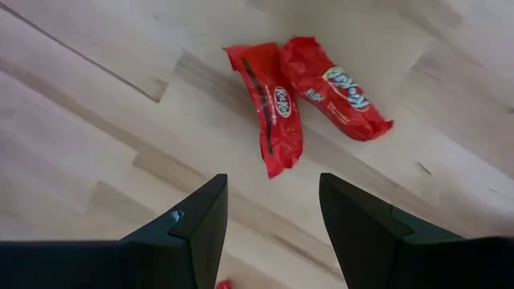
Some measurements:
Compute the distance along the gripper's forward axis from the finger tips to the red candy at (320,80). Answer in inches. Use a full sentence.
In the pointing direction, the distance still to close between the jaws and the red candy at (320,80) is 2.2in.
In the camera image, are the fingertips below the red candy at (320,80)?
Yes.
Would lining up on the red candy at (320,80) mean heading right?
Yes.
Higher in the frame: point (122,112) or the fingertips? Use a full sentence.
Point (122,112) is higher in the frame.
